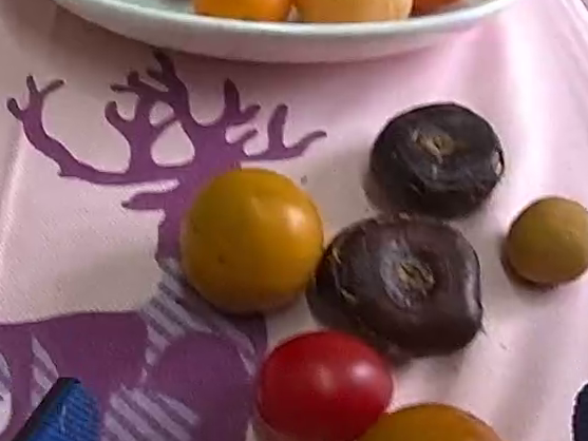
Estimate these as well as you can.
Query: If a loop walks image rows from top to bottom, which of the dark chestnut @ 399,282 or the red tomato @ 323,386 does it hit last?
(A) the red tomato
(B) the dark chestnut
Result: A
Query: Splitting the image down the middle, would the left piece hold less or more of the small tan round fruit @ 552,244 than the right piece?
(A) less
(B) more
Result: A
Query: To decrease the gap between the dark chestnut and the small tan round fruit @ 552,244 by moving only the dark chestnut, do I sweep it right or left in the image?
(A) right
(B) left
Result: A
Query: If pixel rows were numbered from the bottom of the photo upward, which of the red tomato @ 323,386 or the dark chestnut would sit on a higher-numbered row?
(A) the dark chestnut
(B) the red tomato
Result: A
